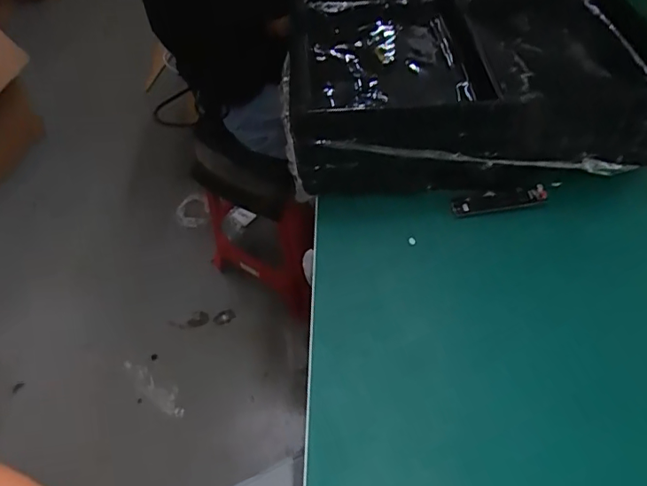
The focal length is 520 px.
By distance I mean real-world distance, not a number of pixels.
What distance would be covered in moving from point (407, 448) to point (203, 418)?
2.893 feet

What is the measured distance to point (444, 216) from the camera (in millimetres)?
496

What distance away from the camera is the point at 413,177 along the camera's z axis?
50.3 cm

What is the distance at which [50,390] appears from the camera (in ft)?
3.877

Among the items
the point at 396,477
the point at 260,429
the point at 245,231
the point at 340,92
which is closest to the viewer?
the point at 396,477

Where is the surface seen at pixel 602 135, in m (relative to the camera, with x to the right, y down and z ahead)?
(0.260, -0.100, 0.487)

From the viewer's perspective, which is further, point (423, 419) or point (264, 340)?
point (264, 340)

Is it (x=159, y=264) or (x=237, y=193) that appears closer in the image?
(x=237, y=193)

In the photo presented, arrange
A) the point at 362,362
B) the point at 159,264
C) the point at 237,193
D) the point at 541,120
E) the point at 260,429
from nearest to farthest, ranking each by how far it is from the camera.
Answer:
the point at 362,362 < the point at 541,120 < the point at 237,193 < the point at 260,429 < the point at 159,264

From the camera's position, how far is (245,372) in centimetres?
118.8

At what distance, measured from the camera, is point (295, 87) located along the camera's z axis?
524 mm

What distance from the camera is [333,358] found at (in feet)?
1.405

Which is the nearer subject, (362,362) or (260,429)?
(362,362)

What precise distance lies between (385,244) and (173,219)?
112.1cm

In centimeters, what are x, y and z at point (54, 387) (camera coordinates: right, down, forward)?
(-60.8, 32.6, 118.1)

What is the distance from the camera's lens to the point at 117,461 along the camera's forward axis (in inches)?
46.83

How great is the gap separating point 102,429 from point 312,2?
1.005 metres

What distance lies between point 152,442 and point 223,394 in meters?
0.198

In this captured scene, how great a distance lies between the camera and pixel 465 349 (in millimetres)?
431

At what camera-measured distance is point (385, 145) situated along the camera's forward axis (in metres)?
0.475

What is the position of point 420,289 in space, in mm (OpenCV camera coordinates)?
(85, 41, 460)

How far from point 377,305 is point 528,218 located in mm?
174
